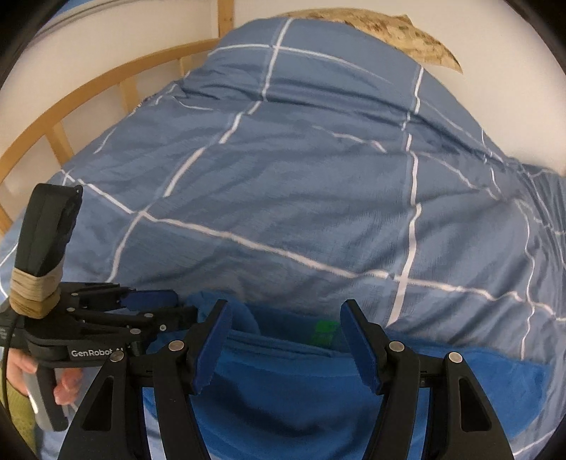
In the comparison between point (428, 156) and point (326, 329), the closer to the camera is point (326, 329).
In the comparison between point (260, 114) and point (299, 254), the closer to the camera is point (299, 254).
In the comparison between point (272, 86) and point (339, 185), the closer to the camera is point (339, 185).
